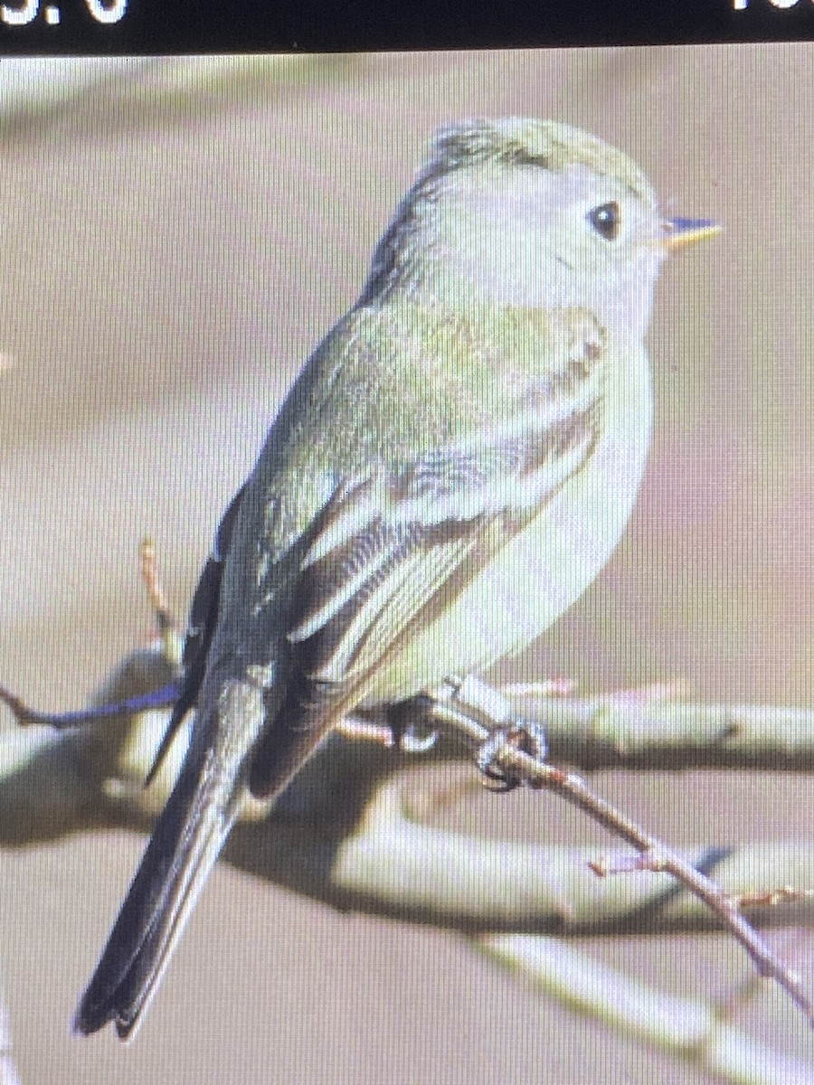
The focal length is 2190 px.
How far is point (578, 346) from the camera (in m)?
0.277
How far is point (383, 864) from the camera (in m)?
0.269
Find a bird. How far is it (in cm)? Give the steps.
Position in the image: (412, 488)
Edge pixels: (87, 1029), (614, 150)
Apparent size = sqrt((614 - 87)^2 + (1029 - 150)^2) = 1025 px
True size ≈ 12.4 cm
Depth = focal length * true size / apparent size = 2190 * 12.4 / 1025 = 26.5 cm
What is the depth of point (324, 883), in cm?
26.8
